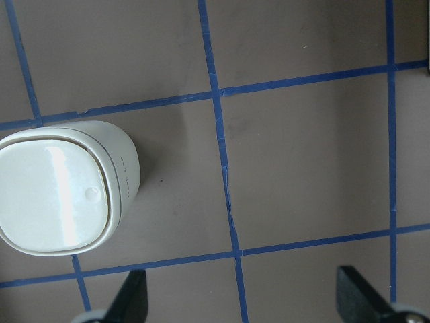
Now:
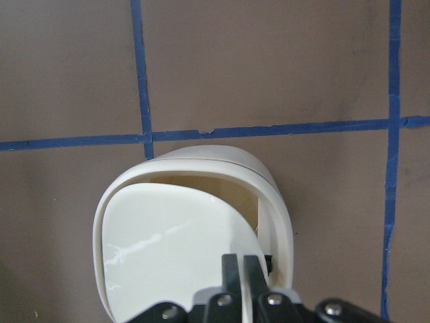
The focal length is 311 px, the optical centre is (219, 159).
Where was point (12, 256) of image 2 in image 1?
out of view
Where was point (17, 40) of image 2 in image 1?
out of view
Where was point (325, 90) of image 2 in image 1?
[164, 74]
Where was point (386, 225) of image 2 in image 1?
[223, 167]
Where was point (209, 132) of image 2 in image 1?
[85, 112]
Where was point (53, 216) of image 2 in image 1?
out of view
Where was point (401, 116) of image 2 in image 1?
[219, 88]
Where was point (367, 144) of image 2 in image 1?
[199, 110]
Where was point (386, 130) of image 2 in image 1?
[211, 99]
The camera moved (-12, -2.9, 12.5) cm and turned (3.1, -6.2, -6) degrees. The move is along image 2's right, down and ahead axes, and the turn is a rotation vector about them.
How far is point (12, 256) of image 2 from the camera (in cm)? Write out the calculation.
Match in image 1: out of view, so can't triangulate
Depth ≈ 37.0 cm
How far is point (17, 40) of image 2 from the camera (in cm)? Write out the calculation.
Match in image 1: out of view, so can't triangulate
Depth ≈ 32.0 cm
